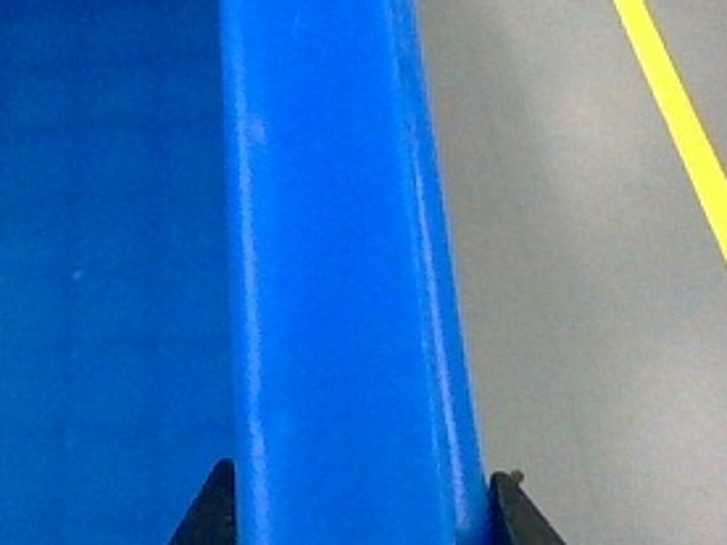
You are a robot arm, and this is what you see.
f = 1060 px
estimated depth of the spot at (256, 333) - 7.9 cm
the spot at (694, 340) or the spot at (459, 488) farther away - The spot at (694, 340)
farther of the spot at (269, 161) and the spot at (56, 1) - The spot at (56, 1)
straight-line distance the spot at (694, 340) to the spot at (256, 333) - 142.8 cm
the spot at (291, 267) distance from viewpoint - 8.1 cm
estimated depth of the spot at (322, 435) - 7.6 cm
